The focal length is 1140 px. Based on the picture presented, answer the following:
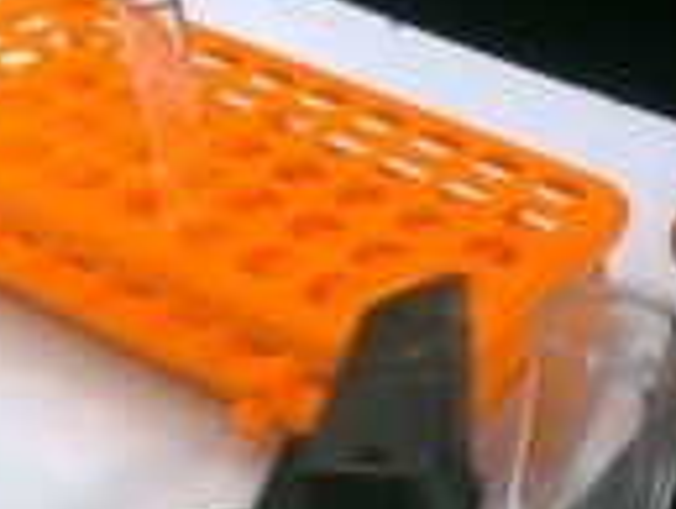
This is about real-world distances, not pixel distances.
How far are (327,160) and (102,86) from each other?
3.26 inches

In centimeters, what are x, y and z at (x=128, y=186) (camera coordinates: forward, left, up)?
(34.2, 5.8, 1.9)

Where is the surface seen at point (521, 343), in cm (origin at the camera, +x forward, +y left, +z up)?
(30.8, -5.1, -2.4)

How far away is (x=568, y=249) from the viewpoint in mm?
328

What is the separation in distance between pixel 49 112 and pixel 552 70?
0.93 metres

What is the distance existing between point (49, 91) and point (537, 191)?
15.9cm

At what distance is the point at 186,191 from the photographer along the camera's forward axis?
0.33 m

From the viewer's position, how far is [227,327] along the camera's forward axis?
311 millimetres

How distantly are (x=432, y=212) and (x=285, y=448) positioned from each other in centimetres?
8.2

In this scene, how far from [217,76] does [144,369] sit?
11.2cm

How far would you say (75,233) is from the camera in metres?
0.33

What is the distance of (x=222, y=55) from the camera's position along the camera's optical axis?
42.3 centimetres

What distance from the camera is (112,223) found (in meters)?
0.33

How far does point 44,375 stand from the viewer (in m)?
0.35

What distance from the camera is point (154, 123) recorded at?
0.30 metres

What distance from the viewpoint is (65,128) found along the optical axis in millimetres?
375

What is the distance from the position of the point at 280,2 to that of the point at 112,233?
0.27 m

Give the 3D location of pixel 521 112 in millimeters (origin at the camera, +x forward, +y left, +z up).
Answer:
(491, -80, 61)
